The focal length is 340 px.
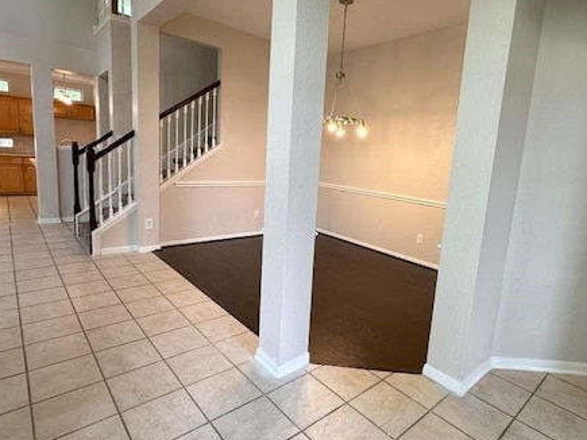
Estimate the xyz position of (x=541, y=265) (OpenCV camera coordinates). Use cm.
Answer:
(164, 29, 212)

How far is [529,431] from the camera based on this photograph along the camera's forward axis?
5.72ft

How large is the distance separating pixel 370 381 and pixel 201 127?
4.05 m

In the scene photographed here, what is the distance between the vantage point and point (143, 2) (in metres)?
3.71

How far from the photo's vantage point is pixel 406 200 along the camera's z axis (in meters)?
4.45

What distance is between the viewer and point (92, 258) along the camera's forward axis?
4101mm

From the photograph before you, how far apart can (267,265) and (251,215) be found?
336cm

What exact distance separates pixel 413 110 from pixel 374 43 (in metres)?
1.18

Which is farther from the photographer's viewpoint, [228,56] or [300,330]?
[228,56]

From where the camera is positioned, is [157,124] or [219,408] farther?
[157,124]

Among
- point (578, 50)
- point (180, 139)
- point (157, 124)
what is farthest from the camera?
point (180, 139)

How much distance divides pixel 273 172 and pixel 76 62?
17.7 feet

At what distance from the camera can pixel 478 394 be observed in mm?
2012

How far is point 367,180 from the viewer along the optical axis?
502cm

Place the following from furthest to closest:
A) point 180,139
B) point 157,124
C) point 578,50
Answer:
point 180,139
point 157,124
point 578,50

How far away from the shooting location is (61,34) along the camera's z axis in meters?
5.56

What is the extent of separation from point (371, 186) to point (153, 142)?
2.97 metres

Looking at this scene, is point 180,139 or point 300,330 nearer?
point 300,330

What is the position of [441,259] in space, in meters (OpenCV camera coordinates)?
(0.92, 0.24, 2.03)

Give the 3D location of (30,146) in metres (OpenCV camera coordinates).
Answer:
(-6.13, -1.76, 8.49)

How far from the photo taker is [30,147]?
8.50m

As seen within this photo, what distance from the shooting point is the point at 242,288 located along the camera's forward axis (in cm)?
347

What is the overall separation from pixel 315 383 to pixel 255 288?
59.4 inches
